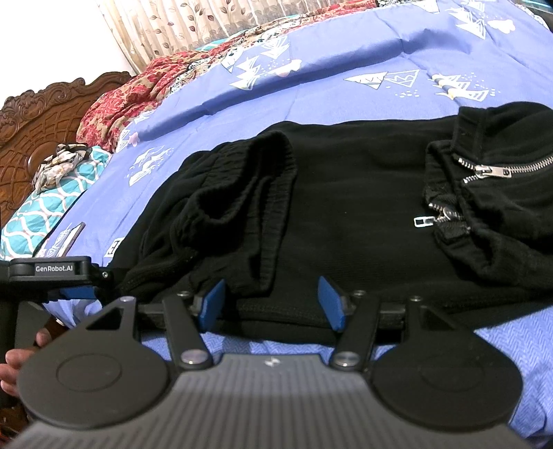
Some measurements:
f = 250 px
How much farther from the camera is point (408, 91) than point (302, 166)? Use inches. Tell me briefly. The extra depth of point (408, 91) over point (302, 166) is 2.9 inches.
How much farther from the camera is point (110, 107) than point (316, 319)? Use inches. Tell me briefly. The extra depth of point (110, 107) over point (316, 319) is 29.3 inches.
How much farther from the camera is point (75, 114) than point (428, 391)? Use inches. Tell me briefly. The extra depth of point (75, 114) over point (428, 391) is 37.3 inches.
